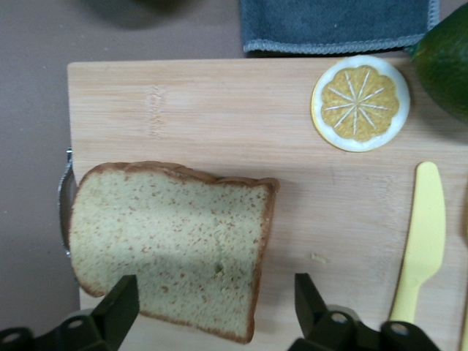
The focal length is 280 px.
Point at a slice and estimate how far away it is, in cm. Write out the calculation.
Position in the image: (168, 242)
Opposite edges: (69, 228), (261, 261)
Size in pixels = sqrt((261 - 69)^2 + (261 - 228)^2) = 195 px
Physical size: about 14.0 cm
Distance = focal length * physical size / size in pixels = 280 * 14.0 / 195 = 20.1 cm
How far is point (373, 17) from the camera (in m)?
0.18
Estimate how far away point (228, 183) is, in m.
0.19
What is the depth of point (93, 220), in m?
0.20
